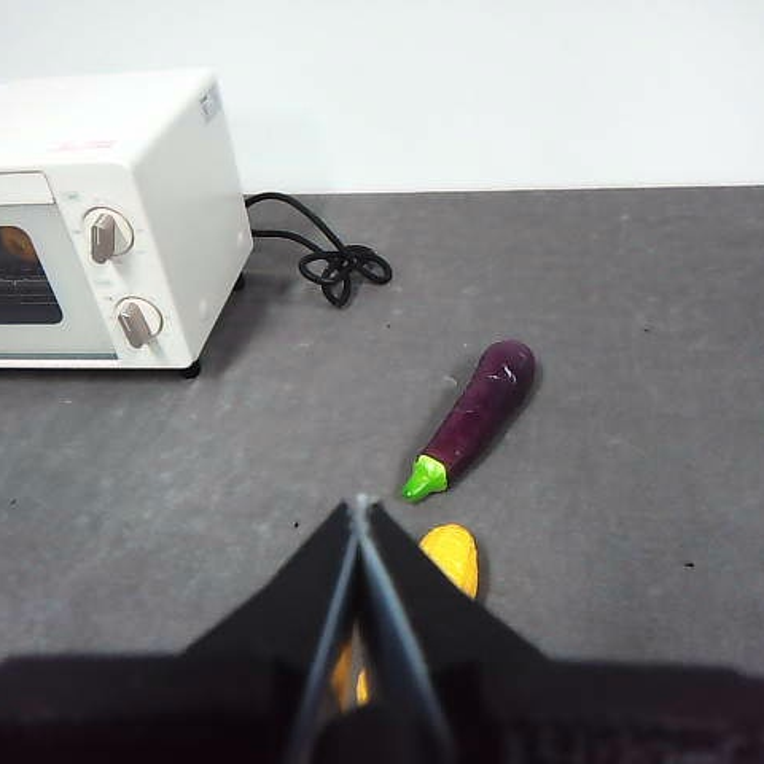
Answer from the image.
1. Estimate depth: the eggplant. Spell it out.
Fifty-two centimetres.
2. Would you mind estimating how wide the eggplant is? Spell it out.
Four centimetres.
